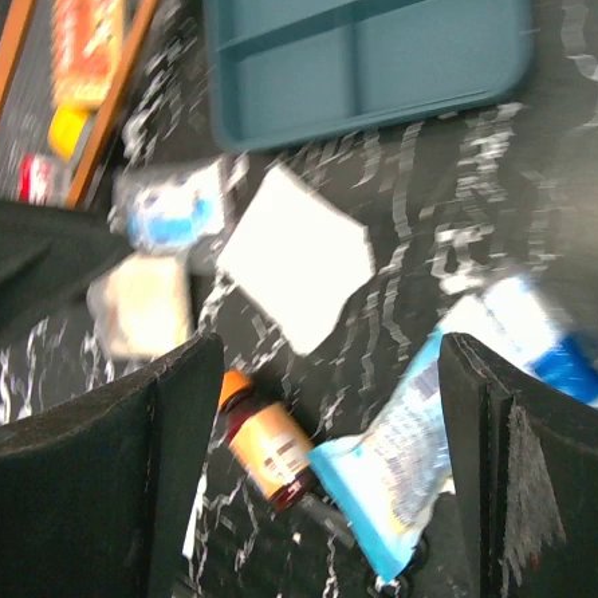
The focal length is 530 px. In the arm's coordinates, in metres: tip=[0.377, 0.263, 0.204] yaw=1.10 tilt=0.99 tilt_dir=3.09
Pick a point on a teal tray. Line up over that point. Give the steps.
Teal tray: pixel (329, 44)
Going straight down, the gripper lands at: (492, 310)
Error right in the picture ~ -0.117 m
Error up in the picture ~ 0.176 m
Picture right, in the arm's axes = (cos(yaw), sin(yaw)) = (cos(1.10), sin(1.10)) = (0.454, 0.891)
Picture up, in the arm's axes = (-sin(yaw), cos(yaw)) = (-0.891, 0.454)
Move = error right * picture right + error up * picture up = -0.117 * (0.454, 0.891) + 0.176 * (-0.891, 0.454) = (-0.210, -0.024) m
New position = tip + move = (0.377, 0.263) + (-0.210, -0.024) = (0.167, 0.239) m
Length of the move = sqrt((-0.210)**2 + (-0.024)**2) = 0.211 m
Lined up before the move (within 0.02 m)? 0.211 >= 0.02, so no
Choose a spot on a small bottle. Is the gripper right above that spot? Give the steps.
Small bottle: pixel (267, 440)
Going straight down, the gripper lands at: (492, 310)
Error right in the picture ~ -0.145 m
Error up in the picture ~ -0.090 m
Picture right, in the arm's axes = (cos(yaw), sin(yaw)) = (cos(1.10), sin(1.10)) = (0.454, 0.891)
Picture up, in the arm's axes = (-sin(yaw), cos(yaw)) = (-0.891, 0.454)
Move = error right * picture right + error up * picture up = -0.145 * (0.454, 0.891) + (-0.090) * (-0.891, 0.454) = (0.014, -0.170) m
New position = tip + move = (0.377, 0.263) + (0.014, -0.170) = (0.391, 0.093) m
Length of the move = sqrt(0.014**2 + (-0.170)**2) = 0.171 m
Lined up (within 0.02 m)? 0.171 >= 0.02, so no
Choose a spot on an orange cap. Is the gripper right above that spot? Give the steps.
Orange cap: pixel (233, 382)
Going straight down, the gripper lands at: (492, 310)
Error right in the picture ~ -0.182 m
Error up in the picture ~ -0.057 m
Picture right, in the arm's axes = (cos(yaw), sin(yaw)) = (cos(1.10), sin(1.10)) = (0.454, 0.891)
Picture up, in the arm's axes = (-sin(yaw), cos(yaw)) = (-0.891, 0.454)
Move = error right * picture right + error up * picture up = -0.182 * (0.454, 0.891) + (-0.057) * (-0.891, 0.454) = (-0.032, -0.188) m
New position = tip + move = (0.377, 0.263) + (-0.032, -0.188) = (0.345, 0.075) m
Length of the move = sqrt((-0.032)**2 + (-0.188)**2) = 0.191 m
Lined up (within 0.02 m)? 0.191 >= 0.02, so no
